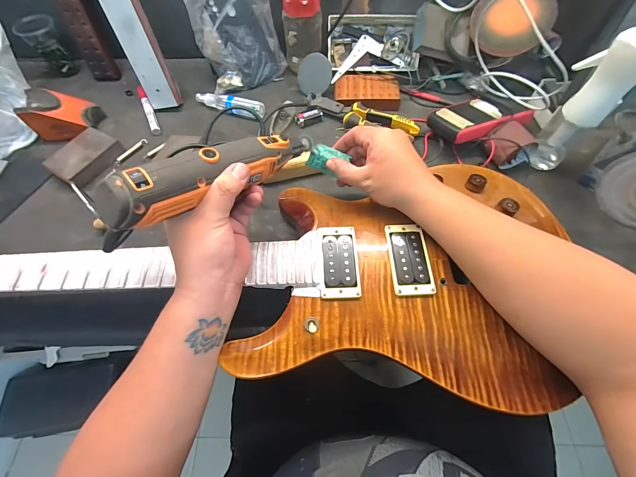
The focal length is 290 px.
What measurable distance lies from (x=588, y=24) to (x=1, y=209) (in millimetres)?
984

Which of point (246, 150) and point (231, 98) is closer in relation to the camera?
point (246, 150)

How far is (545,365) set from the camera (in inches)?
12.12

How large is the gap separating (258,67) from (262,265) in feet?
1.46

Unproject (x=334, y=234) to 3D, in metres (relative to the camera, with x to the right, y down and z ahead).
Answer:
(0.021, -0.005, 0.369)

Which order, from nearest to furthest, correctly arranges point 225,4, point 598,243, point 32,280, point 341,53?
point 32,280
point 598,243
point 225,4
point 341,53

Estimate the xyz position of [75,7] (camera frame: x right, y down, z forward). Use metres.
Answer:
(-0.428, -0.407, 0.515)

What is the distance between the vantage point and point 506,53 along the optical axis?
0.50 metres

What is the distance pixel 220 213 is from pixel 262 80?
1.447 feet

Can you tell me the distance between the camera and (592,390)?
9.89 inches

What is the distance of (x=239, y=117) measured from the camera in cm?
56.8

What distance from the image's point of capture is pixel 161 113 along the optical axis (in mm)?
569

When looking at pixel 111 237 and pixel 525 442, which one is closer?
pixel 111 237

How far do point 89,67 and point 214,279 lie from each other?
63.8 centimetres

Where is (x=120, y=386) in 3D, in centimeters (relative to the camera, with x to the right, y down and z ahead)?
(-19.4, 14.5, 28.6)

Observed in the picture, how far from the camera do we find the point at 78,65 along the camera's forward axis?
0.62 metres

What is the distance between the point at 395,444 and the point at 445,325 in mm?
172

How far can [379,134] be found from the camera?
0.35m

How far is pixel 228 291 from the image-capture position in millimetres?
297

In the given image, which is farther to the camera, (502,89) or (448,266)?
(502,89)

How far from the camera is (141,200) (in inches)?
9.52

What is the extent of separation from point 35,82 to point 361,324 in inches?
32.51

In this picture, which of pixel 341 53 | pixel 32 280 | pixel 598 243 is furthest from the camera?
pixel 341 53
